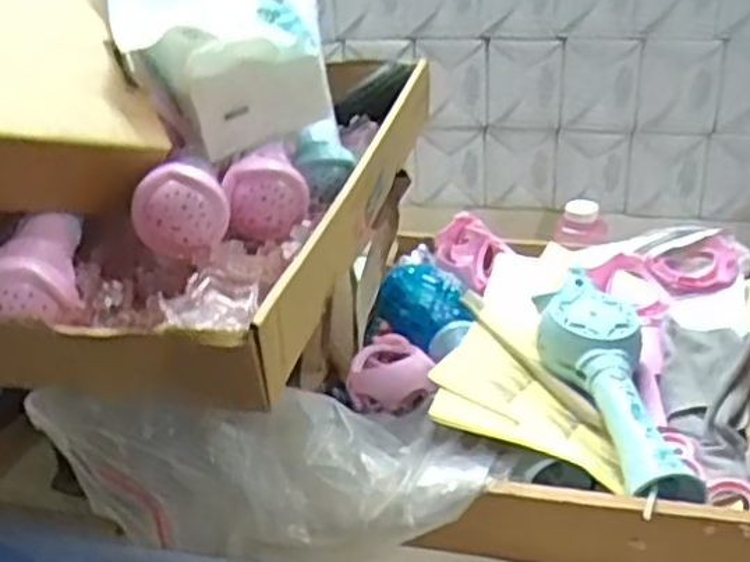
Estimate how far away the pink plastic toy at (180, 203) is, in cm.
50.3
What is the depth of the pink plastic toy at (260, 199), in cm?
54.2
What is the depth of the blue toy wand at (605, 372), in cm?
60.4
